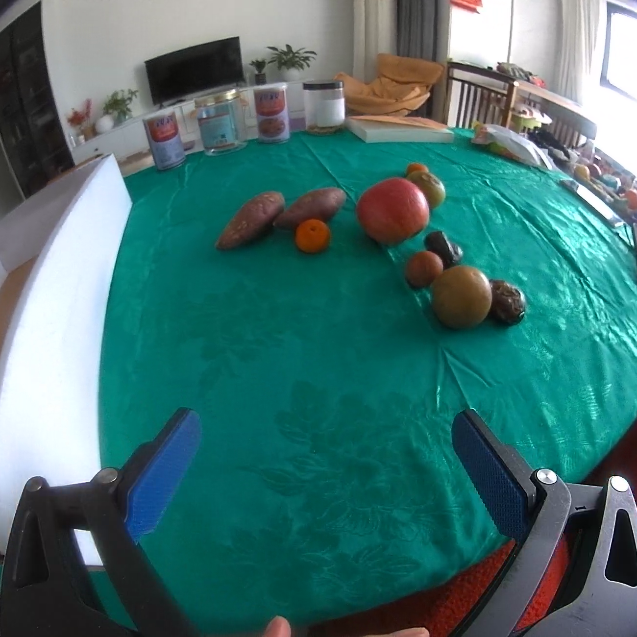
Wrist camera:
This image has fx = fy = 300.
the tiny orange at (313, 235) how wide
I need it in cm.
3 cm

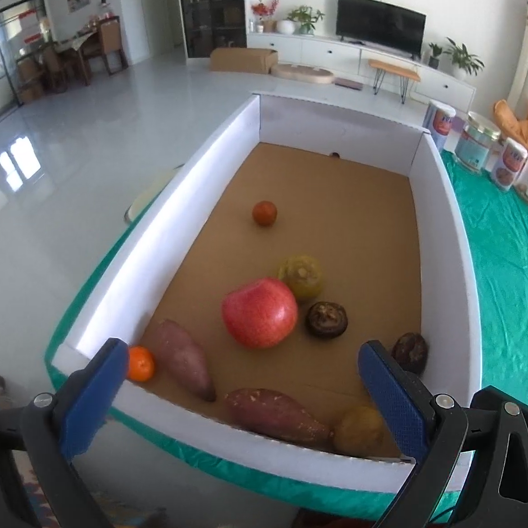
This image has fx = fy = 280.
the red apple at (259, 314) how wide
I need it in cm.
6 cm

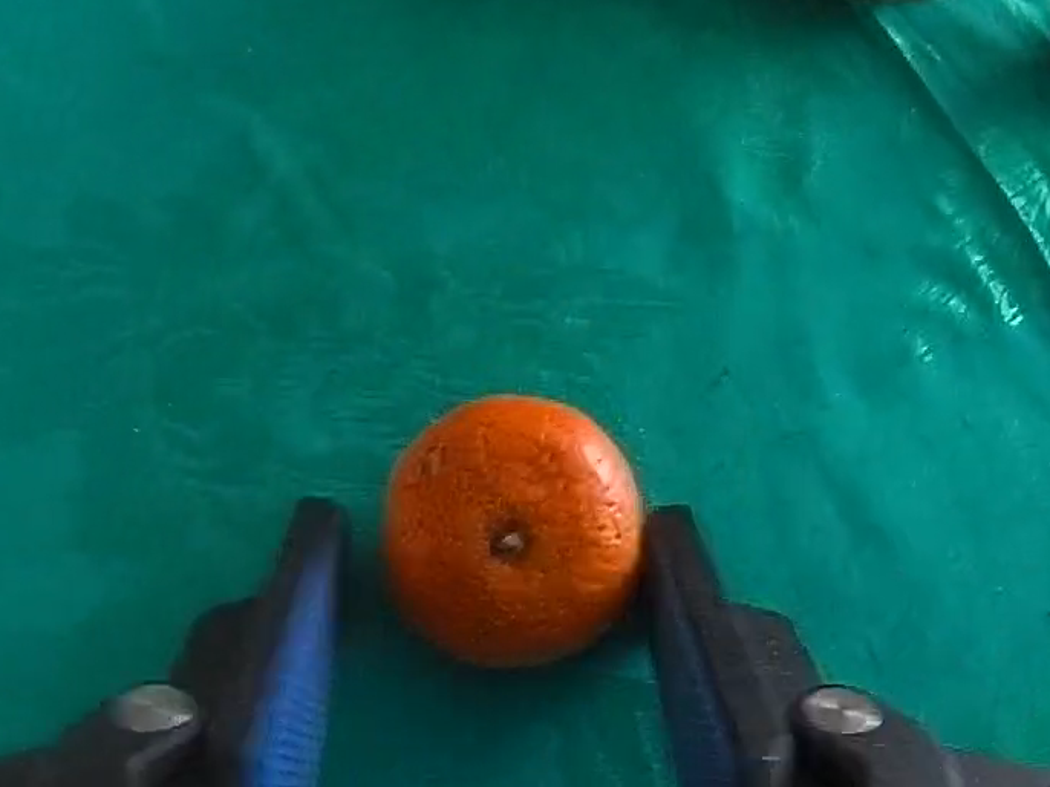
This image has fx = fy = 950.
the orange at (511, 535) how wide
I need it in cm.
3 cm

